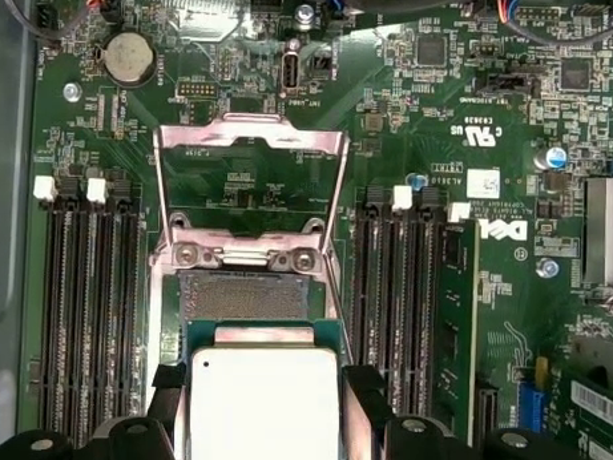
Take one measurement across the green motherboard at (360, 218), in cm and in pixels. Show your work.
Real span ~ 22.4 cm
Edge pixels: (29, 218), (585, 218)
Apparent span = 585 - 29 = 556 px
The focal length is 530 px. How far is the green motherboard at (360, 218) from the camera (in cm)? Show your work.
Distance from the camera = focal length * real span / apparent span = 530 * 22.4 / 556 = 21.4 cm
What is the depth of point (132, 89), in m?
0.217
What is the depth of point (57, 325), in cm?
21.2
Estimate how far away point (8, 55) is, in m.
0.201
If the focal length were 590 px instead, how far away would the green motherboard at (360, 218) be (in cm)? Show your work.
Distance from the camera = focal length * real span / apparent span = 590 * 22.4 / 556 = 23.8 cm
